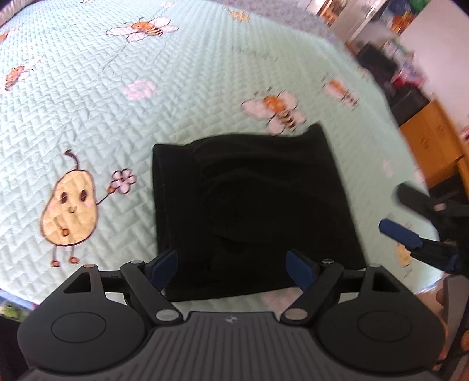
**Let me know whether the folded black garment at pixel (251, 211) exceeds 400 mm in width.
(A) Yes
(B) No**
B

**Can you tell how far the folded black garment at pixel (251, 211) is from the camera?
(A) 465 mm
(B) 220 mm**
B

